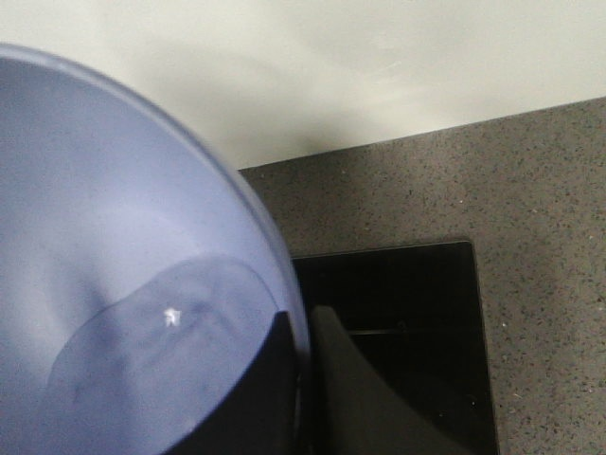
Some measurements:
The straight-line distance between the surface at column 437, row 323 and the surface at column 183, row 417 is 22.8 cm.
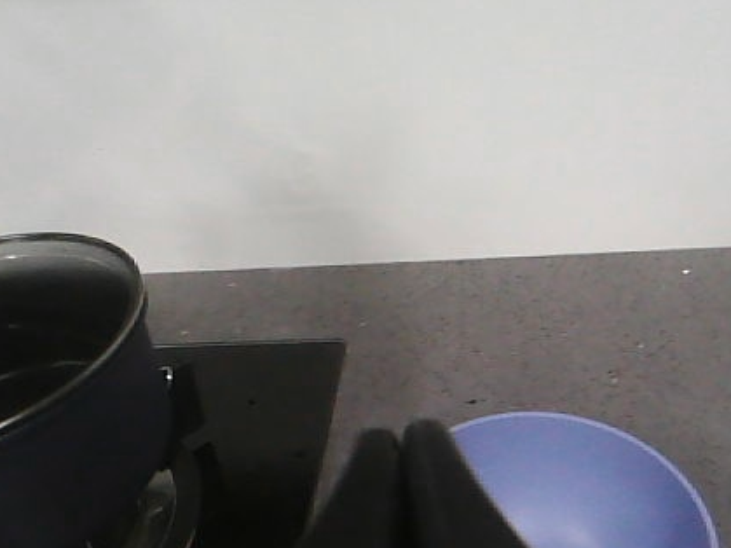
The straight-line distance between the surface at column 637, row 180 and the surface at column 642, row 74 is 8.6 cm.
